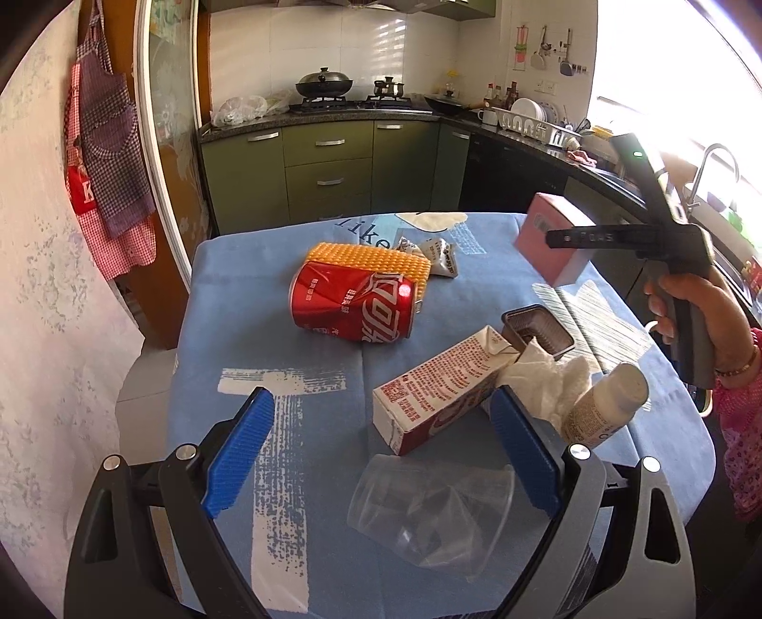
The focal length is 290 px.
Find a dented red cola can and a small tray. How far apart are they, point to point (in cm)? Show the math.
Dented red cola can: pixel (342, 302), depth: about 24.3 cm
Small tray: pixel (533, 321), depth: about 29.1 cm
Difference across the image: about 20.0 cm
Depth difference = 29.1 - 24.3 = 4.8 cm
Total distance = sqrt(difference across the image^2 + depth difference^2) = sqrt(20.0^2 + 4.8^2) = 20.6 cm
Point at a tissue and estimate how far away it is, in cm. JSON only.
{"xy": [548, 387], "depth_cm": 17.1}
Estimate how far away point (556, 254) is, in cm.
26.0
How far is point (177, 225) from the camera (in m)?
0.772
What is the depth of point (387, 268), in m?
0.318
